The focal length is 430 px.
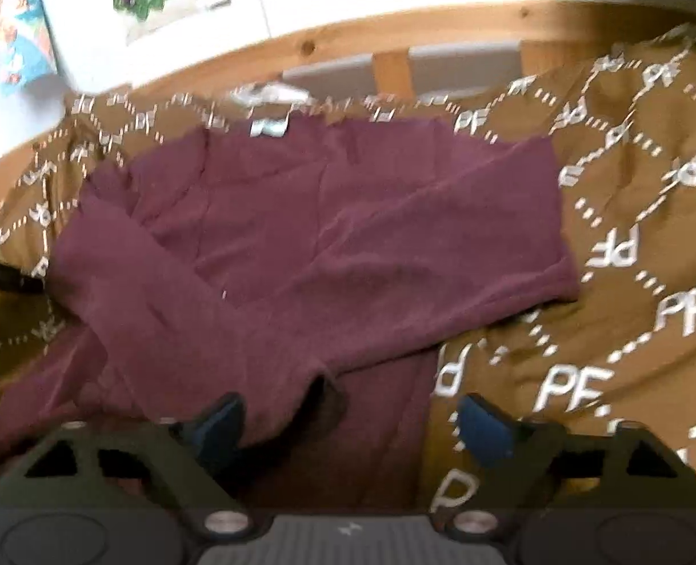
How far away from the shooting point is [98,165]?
43.3 centimetres

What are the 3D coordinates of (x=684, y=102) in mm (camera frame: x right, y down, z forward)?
(248, -138, 220)

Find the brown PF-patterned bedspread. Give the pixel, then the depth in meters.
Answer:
[678, 255], 0.187 meters

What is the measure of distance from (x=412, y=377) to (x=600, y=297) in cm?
11.8

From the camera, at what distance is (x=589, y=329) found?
0.196 meters

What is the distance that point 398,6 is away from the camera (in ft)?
1.631

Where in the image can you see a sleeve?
[158, 312]

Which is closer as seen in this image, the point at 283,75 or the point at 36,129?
the point at 283,75

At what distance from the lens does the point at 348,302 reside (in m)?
0.251

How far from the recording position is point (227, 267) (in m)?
0.333

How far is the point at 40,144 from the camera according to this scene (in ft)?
1.823

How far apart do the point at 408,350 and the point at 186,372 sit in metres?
0.126

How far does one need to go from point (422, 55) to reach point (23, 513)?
22.31 inches

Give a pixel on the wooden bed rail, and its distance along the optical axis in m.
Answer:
(347, 43), 0.495 m

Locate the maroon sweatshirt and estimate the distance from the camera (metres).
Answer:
(324, 238), 0.311 metres

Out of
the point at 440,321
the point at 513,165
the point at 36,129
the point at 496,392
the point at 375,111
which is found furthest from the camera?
the point at 36,129

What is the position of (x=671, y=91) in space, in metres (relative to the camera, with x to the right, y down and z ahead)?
(0.245, -0.150, 0.230)

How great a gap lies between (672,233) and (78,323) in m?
0.452

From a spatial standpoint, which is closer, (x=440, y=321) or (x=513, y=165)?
(x=440, y=321)

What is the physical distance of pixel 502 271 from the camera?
0.752 feet

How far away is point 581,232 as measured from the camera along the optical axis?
245 millimetres
